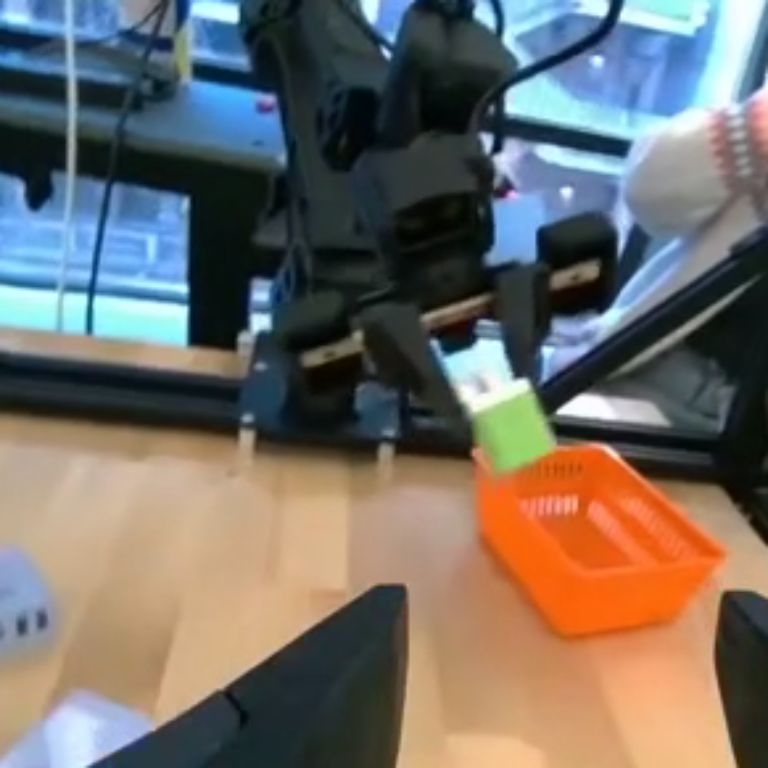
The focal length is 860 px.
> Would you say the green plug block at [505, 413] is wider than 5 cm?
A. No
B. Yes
A
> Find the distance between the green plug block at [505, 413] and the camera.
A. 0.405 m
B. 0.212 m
A
